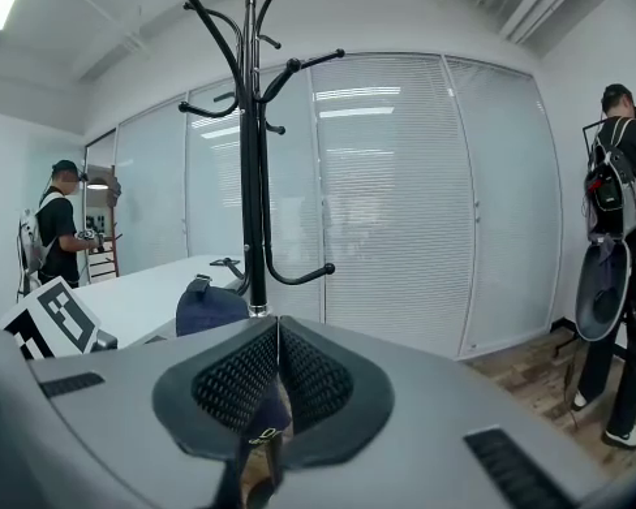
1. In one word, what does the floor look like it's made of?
Wood
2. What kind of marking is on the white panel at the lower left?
Black and white square marker pattern
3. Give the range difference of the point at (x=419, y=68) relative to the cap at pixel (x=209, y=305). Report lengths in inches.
Roughly 33.8 in farther from the camera.
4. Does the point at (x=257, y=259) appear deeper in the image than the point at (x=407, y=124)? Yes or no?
no
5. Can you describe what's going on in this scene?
A wide-angle view shows a white-walled room with glass partitions, some with blinds behind them, and a dark coat stand in the middle. A person in dark clothes and a cap, wearing a light-coloured backpack, stands at the left, and another person wearing a backpack is at the right edge. Black gripper fingers with a textured inner surface are in the foreground.
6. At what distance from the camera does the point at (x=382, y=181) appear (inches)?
Around 47.5 in.
